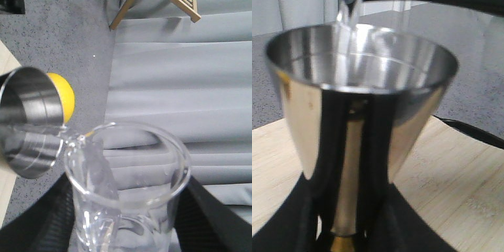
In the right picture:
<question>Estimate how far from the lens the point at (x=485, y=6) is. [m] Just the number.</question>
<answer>0.101</answer>
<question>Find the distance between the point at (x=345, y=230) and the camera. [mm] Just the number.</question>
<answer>91</answer>
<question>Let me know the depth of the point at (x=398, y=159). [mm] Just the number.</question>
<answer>81</answer>
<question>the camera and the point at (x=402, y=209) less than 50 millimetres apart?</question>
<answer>nope</answer>
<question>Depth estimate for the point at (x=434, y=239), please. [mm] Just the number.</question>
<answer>74</answer>
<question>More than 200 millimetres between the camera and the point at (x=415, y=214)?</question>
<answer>nope</answer>
